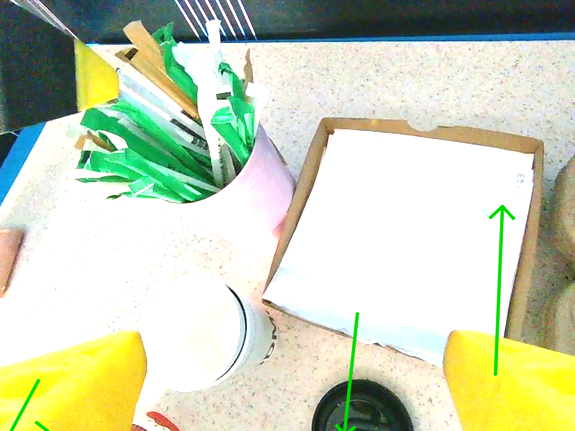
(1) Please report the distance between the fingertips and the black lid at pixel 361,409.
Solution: 0.257 m
